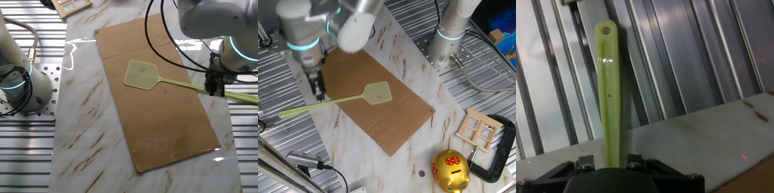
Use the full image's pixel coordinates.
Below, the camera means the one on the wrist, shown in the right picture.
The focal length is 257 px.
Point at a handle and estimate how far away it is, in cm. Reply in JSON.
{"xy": [609, 90], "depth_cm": 27.2}
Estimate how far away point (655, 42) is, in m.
0.277
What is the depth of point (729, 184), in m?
0.257
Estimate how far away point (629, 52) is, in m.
0.279
